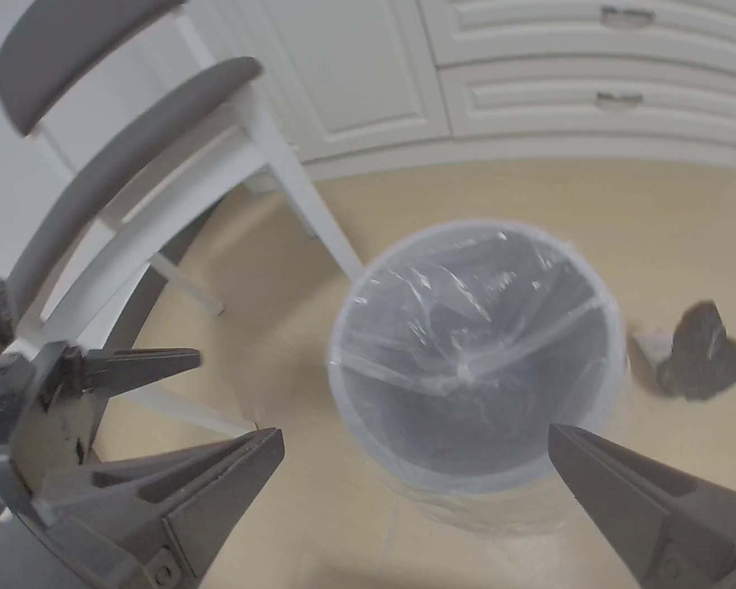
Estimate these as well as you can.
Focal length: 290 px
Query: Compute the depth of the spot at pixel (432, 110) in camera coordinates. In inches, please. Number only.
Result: 23.7
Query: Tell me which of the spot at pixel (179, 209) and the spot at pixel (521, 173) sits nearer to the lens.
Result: spot at pixel (179, 209)
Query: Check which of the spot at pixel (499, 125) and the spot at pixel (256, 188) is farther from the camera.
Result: spot at pixel (256, 188)
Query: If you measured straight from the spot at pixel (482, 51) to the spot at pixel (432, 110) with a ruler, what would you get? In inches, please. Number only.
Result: 7.3
